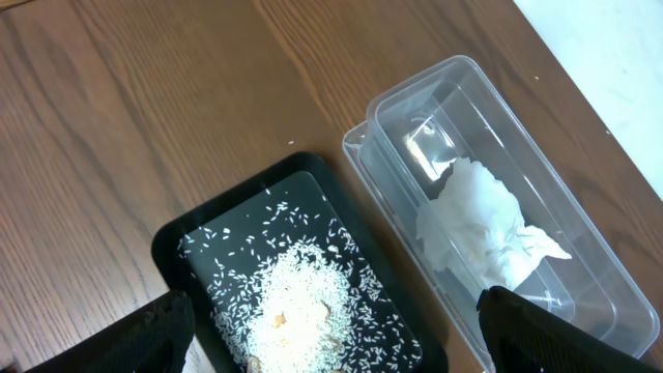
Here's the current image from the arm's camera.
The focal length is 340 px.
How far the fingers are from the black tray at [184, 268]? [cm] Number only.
29.9
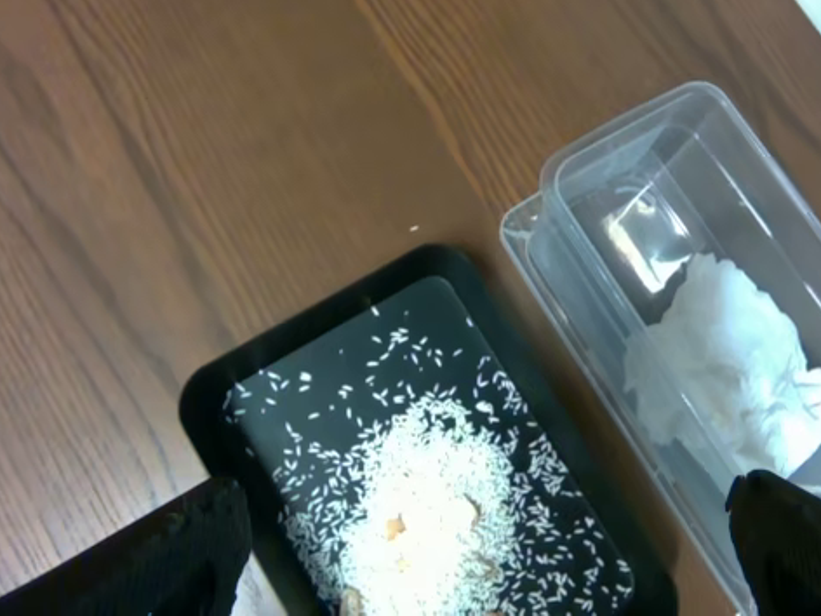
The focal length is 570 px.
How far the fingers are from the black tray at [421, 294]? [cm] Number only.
29.8
